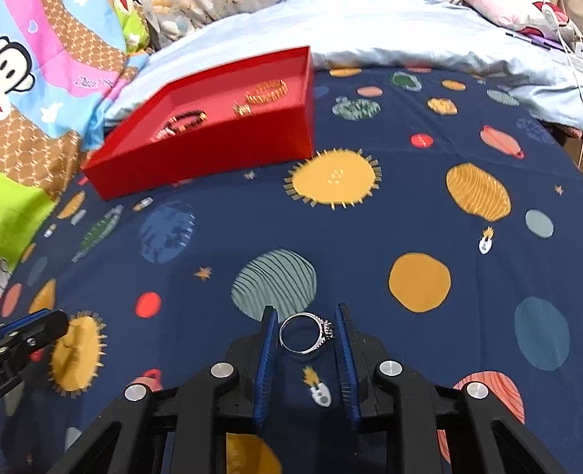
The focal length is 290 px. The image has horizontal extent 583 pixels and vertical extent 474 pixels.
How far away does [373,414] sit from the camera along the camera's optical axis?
2.37 inches

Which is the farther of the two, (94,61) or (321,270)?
(94,61)

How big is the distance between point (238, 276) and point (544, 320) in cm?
18.1

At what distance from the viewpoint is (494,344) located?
0.108m

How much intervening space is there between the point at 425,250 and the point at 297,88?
29.0 centimetres

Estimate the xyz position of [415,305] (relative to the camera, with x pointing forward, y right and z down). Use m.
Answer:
(0.133, 0.062, 0.034)

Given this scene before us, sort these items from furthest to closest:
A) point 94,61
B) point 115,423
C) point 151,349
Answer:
1. point 94,61
2. point 151,349
3. point 115,423

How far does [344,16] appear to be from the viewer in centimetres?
61.8

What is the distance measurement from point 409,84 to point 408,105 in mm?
70

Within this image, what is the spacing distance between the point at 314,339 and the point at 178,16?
52.54 inches

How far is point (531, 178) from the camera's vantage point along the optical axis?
6.71 inches

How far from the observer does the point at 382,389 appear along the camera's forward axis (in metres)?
0.068

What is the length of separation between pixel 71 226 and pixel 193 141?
0.644 ft

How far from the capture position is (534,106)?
317 millimetres

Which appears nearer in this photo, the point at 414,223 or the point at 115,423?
the point at 115,423

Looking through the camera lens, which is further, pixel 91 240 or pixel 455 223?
pixel 91 240

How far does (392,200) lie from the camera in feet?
0.599

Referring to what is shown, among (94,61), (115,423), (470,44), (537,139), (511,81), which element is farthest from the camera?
(94,61)

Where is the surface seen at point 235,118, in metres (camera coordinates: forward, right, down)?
(0.203, -0.043, -0.089)

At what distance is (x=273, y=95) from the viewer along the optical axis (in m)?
0.336

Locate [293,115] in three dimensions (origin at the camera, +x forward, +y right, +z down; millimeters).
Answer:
(200, 1, -90)

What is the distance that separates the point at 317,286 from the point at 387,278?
0.038 m

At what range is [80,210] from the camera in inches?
11.24
